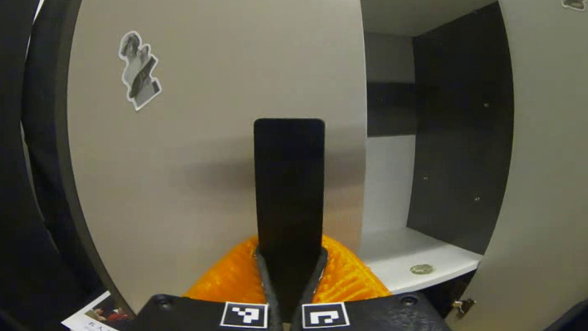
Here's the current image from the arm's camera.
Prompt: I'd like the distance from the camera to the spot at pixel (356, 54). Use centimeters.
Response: 17.5 cm.

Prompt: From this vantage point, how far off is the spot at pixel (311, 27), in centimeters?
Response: 16.6 cm.

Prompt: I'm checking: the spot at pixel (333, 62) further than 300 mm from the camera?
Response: No.

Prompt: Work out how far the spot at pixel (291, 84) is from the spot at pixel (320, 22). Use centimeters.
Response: 5.9 cm.

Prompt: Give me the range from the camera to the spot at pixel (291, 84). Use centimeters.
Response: 17.5 cm.

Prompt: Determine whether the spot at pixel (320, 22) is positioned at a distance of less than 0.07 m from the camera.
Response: No.

